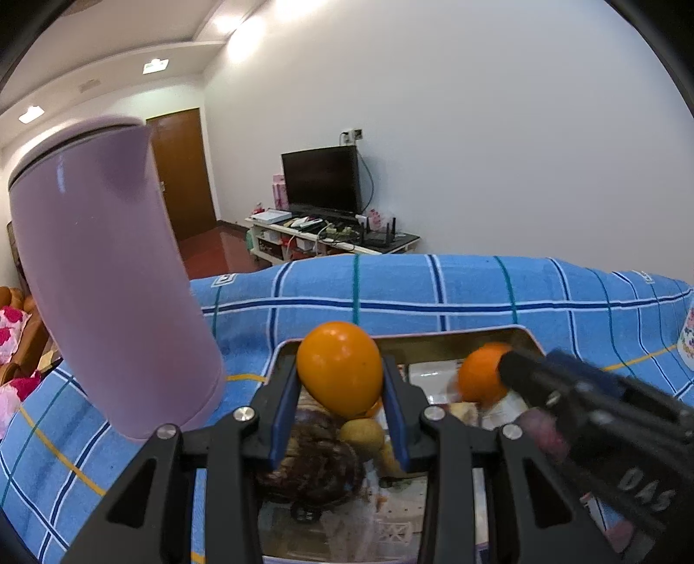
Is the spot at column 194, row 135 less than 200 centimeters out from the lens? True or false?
false
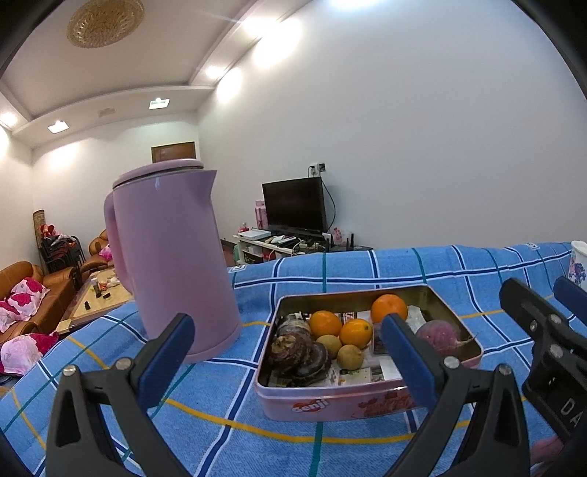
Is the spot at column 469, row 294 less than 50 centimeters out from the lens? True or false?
true
